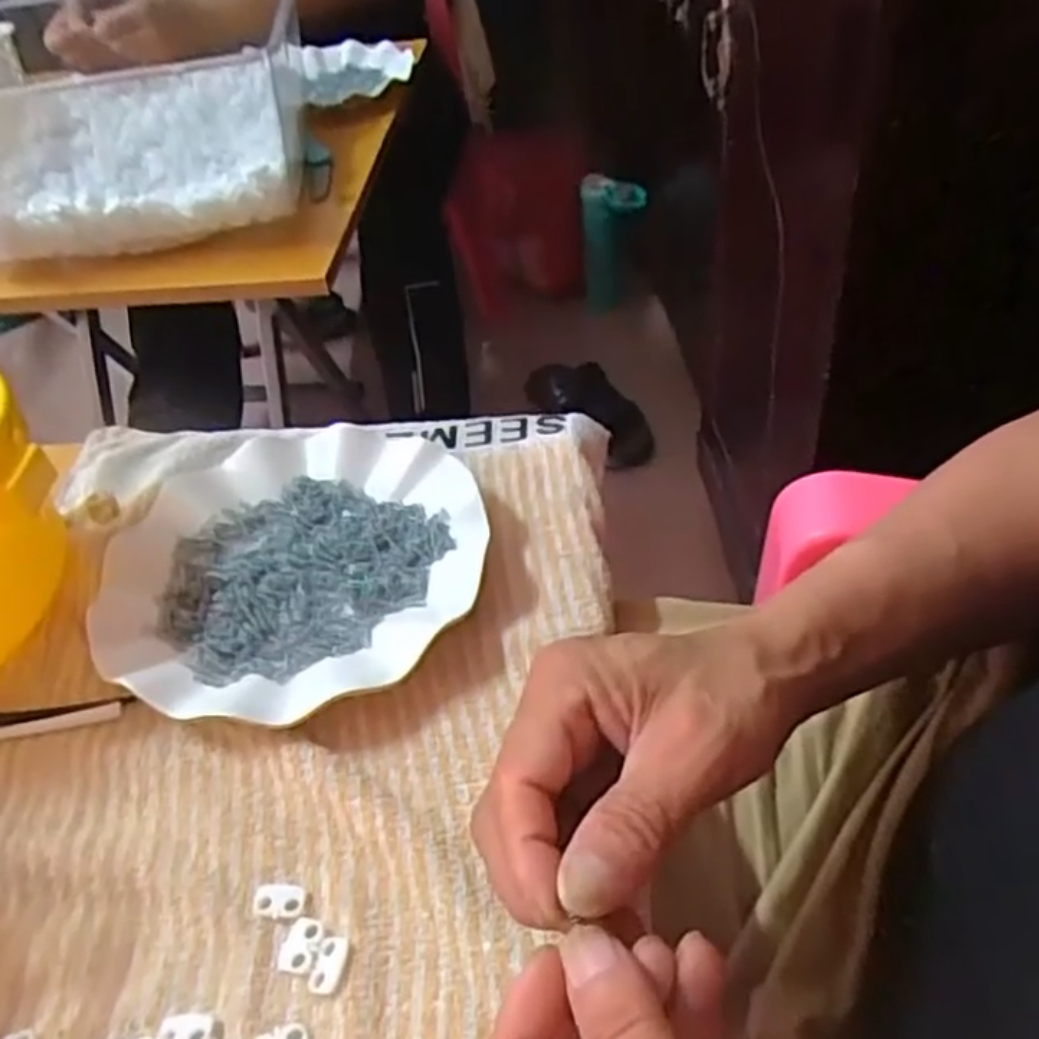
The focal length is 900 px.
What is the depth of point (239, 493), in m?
0.428
